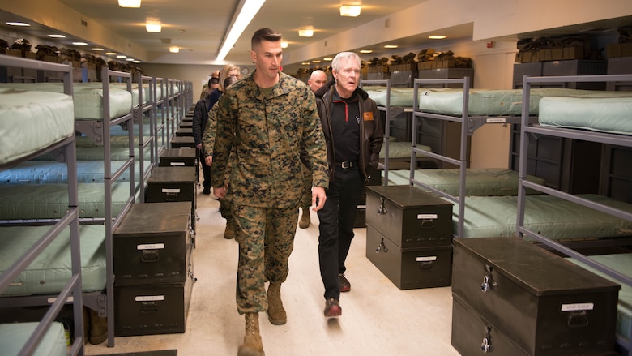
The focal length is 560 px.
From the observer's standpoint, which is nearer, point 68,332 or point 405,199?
point 68,332

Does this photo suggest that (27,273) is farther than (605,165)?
No

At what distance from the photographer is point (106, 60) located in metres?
21.8

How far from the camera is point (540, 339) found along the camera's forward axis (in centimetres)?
284

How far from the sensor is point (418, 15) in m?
10.5

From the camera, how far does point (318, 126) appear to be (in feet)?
12.1

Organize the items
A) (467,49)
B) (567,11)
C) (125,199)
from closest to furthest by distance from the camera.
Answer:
1. (125,199)
2. (567,11)
3. (467,49)

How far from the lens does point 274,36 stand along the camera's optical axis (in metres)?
3.40

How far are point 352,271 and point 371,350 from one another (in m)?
1.70

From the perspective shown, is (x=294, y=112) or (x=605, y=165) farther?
(x=605, y=165)

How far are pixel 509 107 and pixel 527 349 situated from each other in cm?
295

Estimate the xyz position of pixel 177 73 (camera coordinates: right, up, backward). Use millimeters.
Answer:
(-7999, 6017, -32312)

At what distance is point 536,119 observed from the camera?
548 cm

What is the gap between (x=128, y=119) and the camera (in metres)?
4.77

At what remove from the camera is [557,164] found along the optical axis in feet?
23.8

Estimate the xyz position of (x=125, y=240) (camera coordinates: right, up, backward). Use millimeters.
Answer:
(-1314, -430, -3865)

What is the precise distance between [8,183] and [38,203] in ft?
4.68

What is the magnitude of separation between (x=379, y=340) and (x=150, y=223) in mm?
1862

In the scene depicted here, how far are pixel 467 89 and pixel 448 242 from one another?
136 centimetres

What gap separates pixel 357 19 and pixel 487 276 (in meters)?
10.7

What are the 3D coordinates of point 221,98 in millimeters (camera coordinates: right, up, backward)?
(-599, 504, -3561)

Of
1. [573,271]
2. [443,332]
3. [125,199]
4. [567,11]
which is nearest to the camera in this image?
[573,271]

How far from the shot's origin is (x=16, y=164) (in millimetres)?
2051
